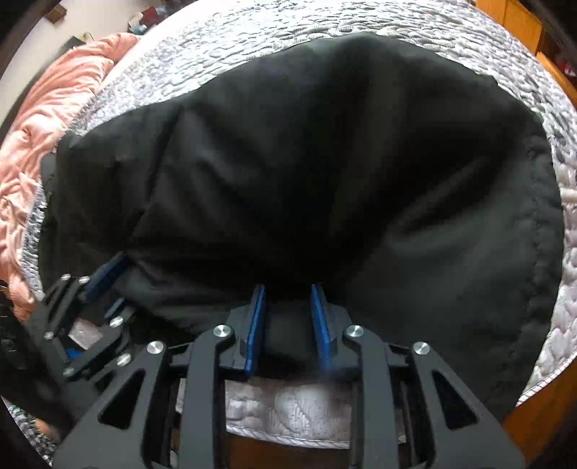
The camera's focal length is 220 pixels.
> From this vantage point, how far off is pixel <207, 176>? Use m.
I'd say 0.100 m.
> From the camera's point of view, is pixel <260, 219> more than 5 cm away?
Yes
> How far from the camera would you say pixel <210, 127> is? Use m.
Roughly 0.097 m.
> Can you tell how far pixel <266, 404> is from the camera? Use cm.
I'd estimate 13.1 cm.
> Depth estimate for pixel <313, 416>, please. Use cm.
Roughly 11.7 cm from the viewpoint.
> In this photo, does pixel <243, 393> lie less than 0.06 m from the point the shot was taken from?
No
